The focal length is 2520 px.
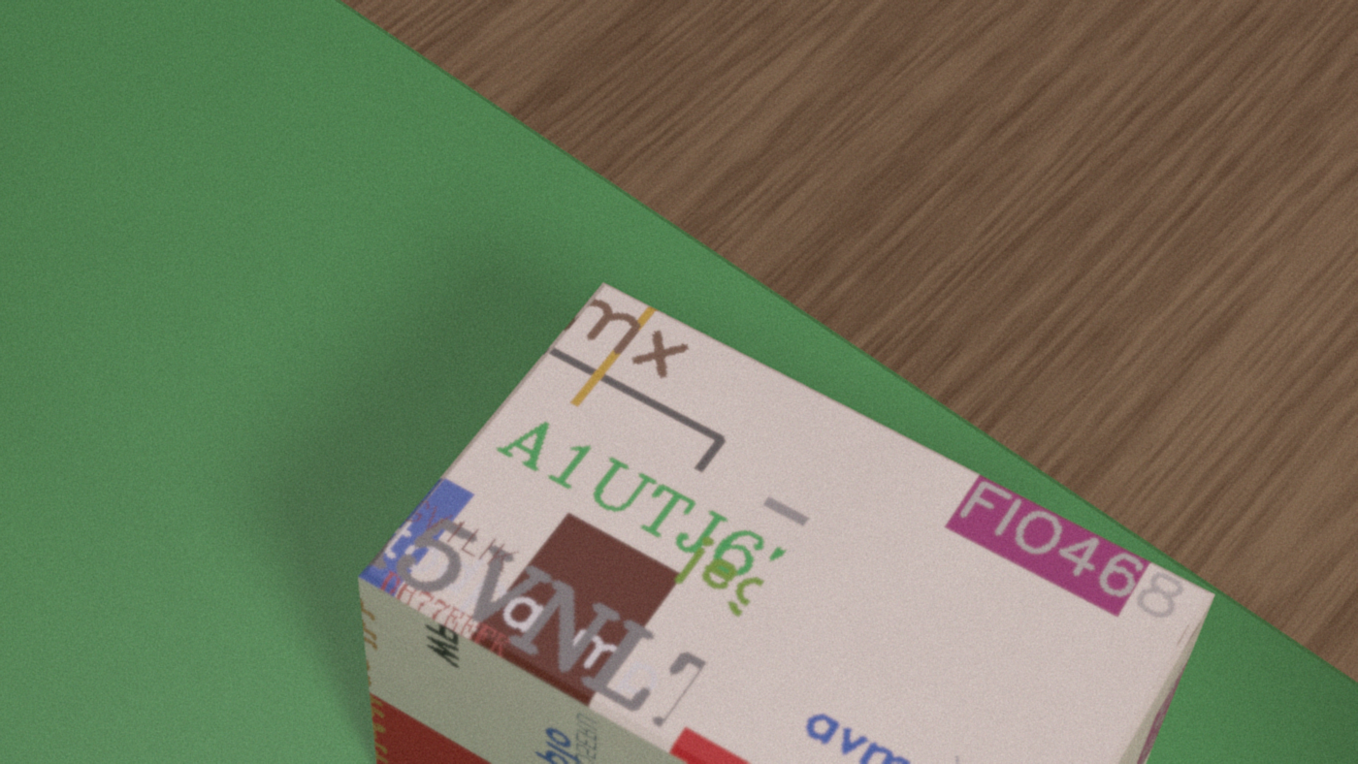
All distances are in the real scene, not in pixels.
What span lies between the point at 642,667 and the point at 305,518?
8.0 cm

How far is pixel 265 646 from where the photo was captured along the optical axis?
32.1cm

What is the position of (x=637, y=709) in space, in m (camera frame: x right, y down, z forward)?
(-0.004, 0.034, 0.265)

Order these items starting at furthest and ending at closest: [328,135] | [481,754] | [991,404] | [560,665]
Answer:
1. [991,404]
2. [328,135]
3. [481,754]
4. [560,665]

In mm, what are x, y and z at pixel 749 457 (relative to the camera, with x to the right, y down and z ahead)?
(8, 9, 285)

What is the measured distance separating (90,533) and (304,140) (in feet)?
0.24

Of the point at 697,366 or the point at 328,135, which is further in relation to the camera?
the point at 328,135

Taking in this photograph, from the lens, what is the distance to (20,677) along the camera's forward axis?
0.32 meters

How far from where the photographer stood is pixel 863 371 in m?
0.35

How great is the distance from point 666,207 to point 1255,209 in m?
0.29

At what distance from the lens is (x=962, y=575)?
277 mm

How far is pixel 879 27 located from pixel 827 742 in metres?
1.08

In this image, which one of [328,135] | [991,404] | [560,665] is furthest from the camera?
[991,404]

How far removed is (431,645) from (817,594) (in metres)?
0.04

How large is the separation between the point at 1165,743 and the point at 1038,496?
0.129ft

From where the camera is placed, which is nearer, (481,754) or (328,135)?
(481,754)

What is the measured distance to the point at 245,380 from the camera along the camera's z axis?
1.134 ft

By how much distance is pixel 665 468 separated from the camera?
0.930 ft

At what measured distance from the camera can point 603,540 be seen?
27.7 cm

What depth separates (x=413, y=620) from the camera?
274mm

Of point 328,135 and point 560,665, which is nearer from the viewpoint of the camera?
point 560,665

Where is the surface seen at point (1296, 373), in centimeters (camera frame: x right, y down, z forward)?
(29.1, -0.4, 118.9)

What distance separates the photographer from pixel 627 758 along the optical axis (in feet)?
0.88
